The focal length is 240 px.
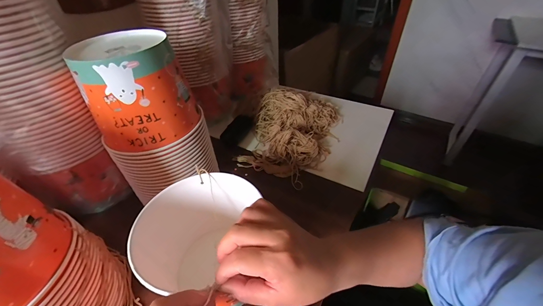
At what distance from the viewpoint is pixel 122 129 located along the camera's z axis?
337 mm

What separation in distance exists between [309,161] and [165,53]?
345mm

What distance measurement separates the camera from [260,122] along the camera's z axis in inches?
24.41

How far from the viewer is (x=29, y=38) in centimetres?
29.6

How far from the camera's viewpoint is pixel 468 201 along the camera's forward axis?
0.77 metres

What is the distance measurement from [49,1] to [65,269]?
13.94 inches

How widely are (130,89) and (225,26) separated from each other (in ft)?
1.04

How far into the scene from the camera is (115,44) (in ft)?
1.14

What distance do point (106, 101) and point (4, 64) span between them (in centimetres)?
11.4

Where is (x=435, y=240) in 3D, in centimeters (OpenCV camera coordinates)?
(20.6, 10.9, 29.8)

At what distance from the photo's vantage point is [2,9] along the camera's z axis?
0.27 meters

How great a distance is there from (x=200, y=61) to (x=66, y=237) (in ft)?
1.37

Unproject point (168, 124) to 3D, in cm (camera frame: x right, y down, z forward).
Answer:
(-15.4, -4.2, 35.5)

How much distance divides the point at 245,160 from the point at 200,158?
0.15 metres

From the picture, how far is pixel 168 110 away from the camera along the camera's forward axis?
34.8cm

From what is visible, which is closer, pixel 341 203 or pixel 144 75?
pixel 144 75

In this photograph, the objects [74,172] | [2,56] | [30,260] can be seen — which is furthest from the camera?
[74,172]

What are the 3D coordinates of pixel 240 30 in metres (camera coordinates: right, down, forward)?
(-0.081, -0.319, 0.623)

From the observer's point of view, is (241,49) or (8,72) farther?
(241,49)

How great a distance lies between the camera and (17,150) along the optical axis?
33.5 centimetres

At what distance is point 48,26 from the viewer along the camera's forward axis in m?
0.32

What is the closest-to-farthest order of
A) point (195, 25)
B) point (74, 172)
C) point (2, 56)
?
point (2, 56), point (74, 172), point (195, 25)

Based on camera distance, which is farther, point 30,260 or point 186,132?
point 186,132
